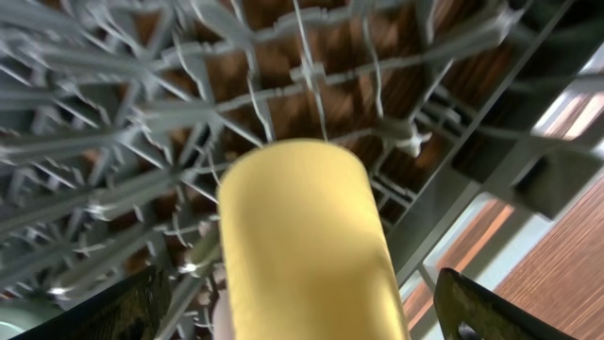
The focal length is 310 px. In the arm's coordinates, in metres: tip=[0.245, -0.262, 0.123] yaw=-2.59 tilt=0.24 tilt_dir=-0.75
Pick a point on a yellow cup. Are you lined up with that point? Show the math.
Yellow cup: pixel (302, 227)
Spot straight below the gripper: (299, 278)
Gap right in the picture ≈ 0.000 m
Gap up in the picture ≈ 0.013 m
Picture right, in the arm's axes = (cos(yaw), sin(yaw)) = (cos(-2.59), sin(-2.59)) = (-0.852, -0.524)
Picture up, in the arm's axes = (-sin(yaw), cos(yaw)) = (0.524, -0.852)
Move = gap right × picture right + gap up × picture up = 0.000 × (-0.852, -0.524) + 0.013 × (0.524, -0.852) = (0.007, -0.011) m
Goal = tip + move = (0.245, -0.262) + (0.007, -0.011) = (0.252, -0.273) m
Distance to move = √(0.007² + (-0.011)²) = 0.013 m
Lined up (within 0.02 m)? 0.013 < 0.02, so yes
